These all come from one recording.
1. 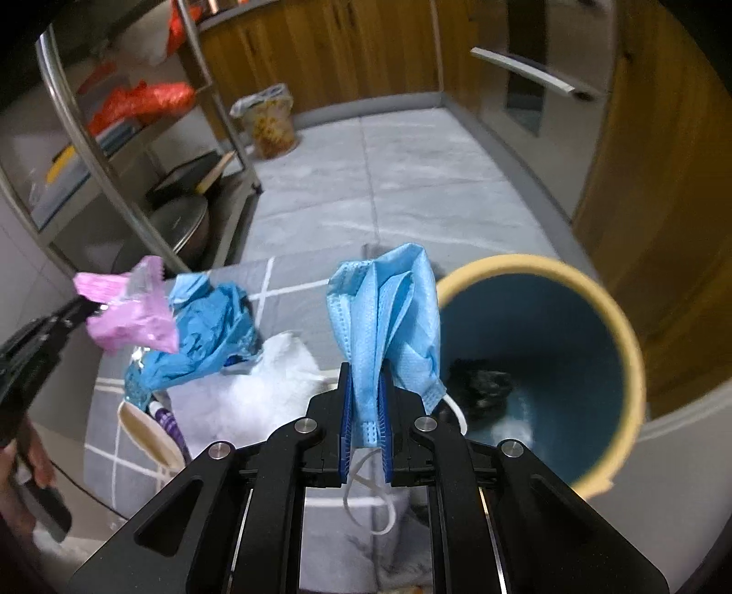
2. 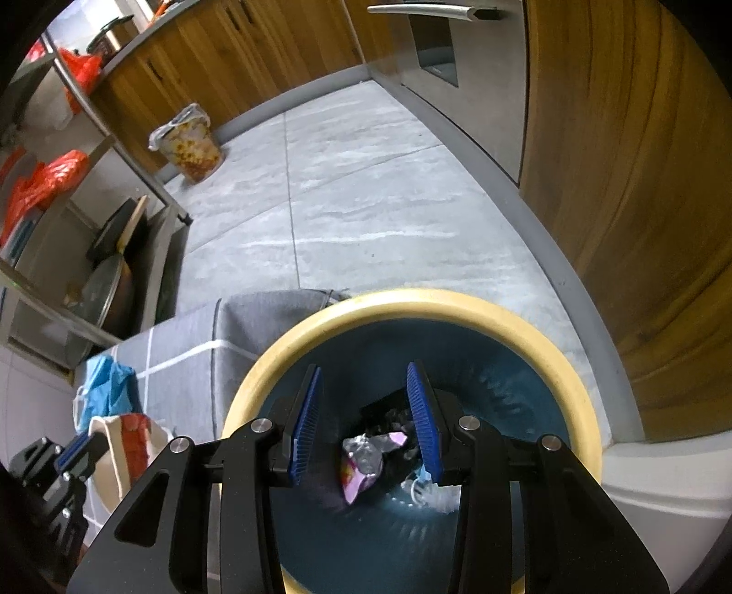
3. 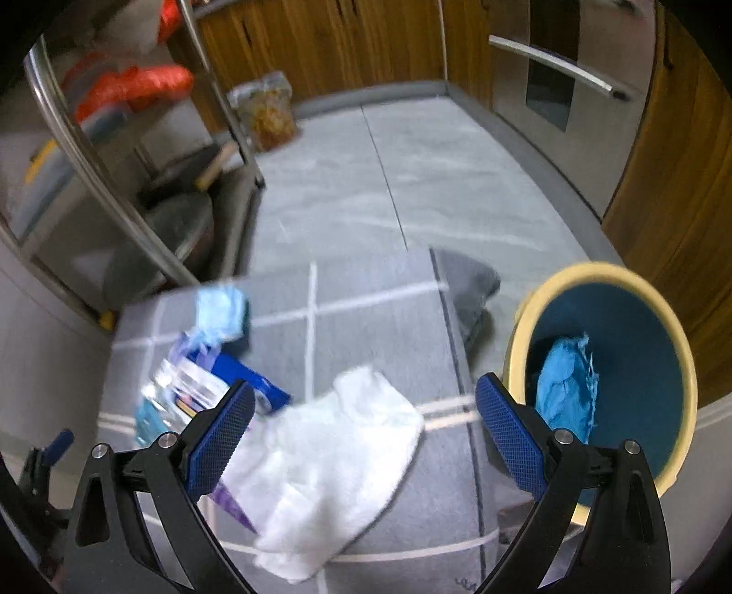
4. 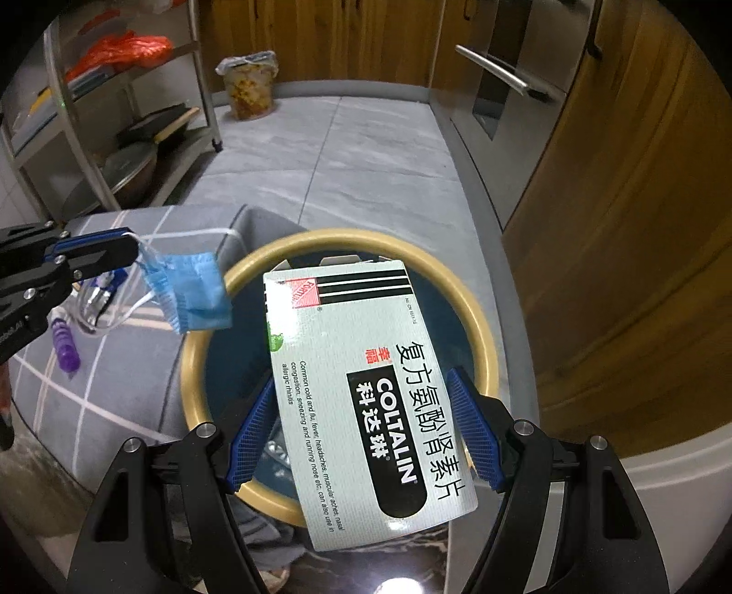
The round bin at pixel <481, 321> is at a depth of 23.1 centimeters.
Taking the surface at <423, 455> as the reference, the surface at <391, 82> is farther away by 98.8 centimeters.
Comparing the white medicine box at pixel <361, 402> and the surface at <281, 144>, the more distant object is the surface at <281, 144>.
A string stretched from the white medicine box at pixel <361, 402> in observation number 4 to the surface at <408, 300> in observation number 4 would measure 5.4 centimeters.
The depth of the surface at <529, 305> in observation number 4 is 41.2 centimeters.
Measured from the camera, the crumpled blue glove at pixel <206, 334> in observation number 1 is 25.8 centimeters away.
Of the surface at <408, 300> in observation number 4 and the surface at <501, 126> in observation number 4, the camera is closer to the surface at <408, 300> in observation number 4.
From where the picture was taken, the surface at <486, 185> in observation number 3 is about 70.5 centimeters away.
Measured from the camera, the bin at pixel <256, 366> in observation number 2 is 19.4 centimeters away.
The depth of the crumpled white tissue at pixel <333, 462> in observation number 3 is 18.8 centimeters.
